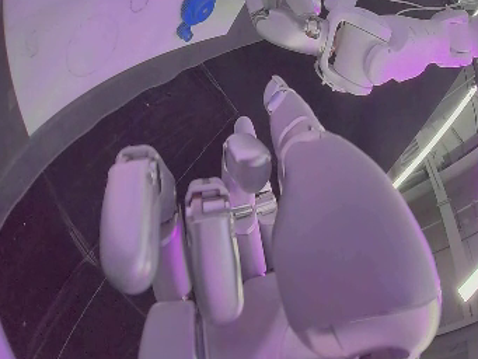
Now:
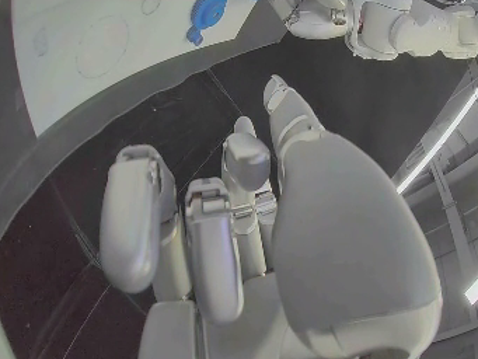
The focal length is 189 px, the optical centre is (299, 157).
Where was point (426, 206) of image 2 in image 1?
[420, 203]
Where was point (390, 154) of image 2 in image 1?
[385, 152]
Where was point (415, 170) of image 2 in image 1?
[410, 167]
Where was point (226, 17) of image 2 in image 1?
[216, 13]
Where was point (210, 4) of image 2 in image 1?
[200, 0]
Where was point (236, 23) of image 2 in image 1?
[227, 18]
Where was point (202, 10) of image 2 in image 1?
[191, 6]
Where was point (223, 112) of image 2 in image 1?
[217, 109]
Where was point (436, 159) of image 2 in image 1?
[431, 156]
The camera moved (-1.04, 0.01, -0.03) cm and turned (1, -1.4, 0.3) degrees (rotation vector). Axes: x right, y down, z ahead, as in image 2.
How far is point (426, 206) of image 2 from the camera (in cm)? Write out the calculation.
Same point in image 1: (420, 203)
Lens distortion: too large to triangulate
Estimated depth ~ 249.5 cm
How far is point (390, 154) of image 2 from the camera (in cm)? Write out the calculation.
Same point in image 1: (385, 152)
Lens distortion: too large to triangulate
Estimated depth ~ 127.9 cm
